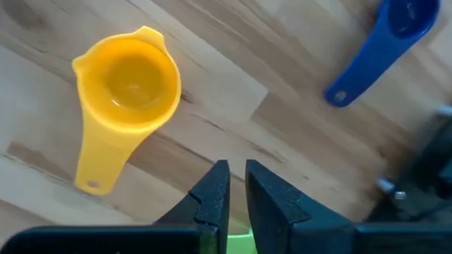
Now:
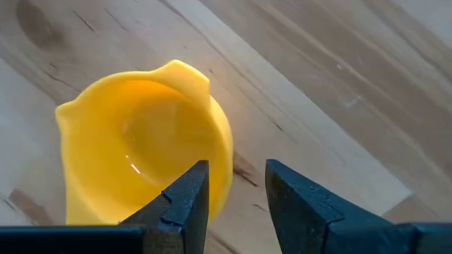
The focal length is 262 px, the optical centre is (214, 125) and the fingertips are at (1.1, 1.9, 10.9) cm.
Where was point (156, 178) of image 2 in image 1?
[129, 107]
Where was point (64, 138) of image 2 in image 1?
[79, 80]
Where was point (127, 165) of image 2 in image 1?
[110, 100]
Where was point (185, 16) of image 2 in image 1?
[134, 3]
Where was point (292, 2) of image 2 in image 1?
out of view
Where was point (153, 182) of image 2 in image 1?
[127, 109]
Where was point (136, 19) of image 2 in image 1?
[100, 6]
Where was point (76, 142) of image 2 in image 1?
[87, 82]
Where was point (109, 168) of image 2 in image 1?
[103, 102]
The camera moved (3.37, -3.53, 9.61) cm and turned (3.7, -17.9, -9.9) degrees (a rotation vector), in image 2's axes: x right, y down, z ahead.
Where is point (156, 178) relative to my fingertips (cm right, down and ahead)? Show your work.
Match in image 1: (129, 107)
Lens distortion: small
Corrected for the turn = (129, 107) rotated by (-3.7, 17.9, 9.9) degrees = (216, 118)
Disparity in x = 216 − 156 = 60 px
Pixels from centre = 216 − 214 = 2 px
Depth = (focal length × move right − pixels from centre × move ahead) / disparity = (262 × 3.37 − 2 × 9.61) / 60 = (882.94 − 19.22) / 60 = 863.72 / 60 = 14.4 cm
Right of the camera = (x − centre x) × depth / focal length = (156 − 214) × 14.4 / 262 = -3.2 cm
Down from the camera = (y − centre y) × depth / focal length = (178 − 125) × 14.4 / 262 = 2.9 cm
Offset = (right, down, depth) − fingertips = (-3.2, 2.9, 14.4) − (1.1, 1.9, 10.9) = (-4.3, 1.0, 3.5) cm
If I closed now, would that point be between the fingertips? no
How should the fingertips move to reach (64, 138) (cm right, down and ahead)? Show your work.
Match in image 1: (79, 80)
Lens distortion: small
Corrected for the turn = (79, 80) rotated by (-3.7, 17.9, 9.9) degrees = (178, 87)
Disparity in x = 178 − 64 = 114 px
Pixels from centre = 178 − 214 = -36 px
Depth = (focal length × move right − pixels from centre × move ahead) / disparity = (262 × 3.37 − (-36) × 9.61) / 114 = (882.94 − (-345.96)) / 114 = 1228.9 / 114 = 10.8 cm
Right of the camera = (x − centre x) × depth / focal length = (64 − 214) × 10.8 / 262 = -6.2 cm
Down from the camera = (y − centre y) × depth / focal length = (138 − 125) × 10.8 / 262 = 0.5 cm
Offset = (right, down, depth) − fingertips = (-6.2, 0.5, 10.8) − (1.1, 1.9, 10.9) = (-7.3, -1.4, -0.1) cm
If I closed now, would that point be between the fingertips? no
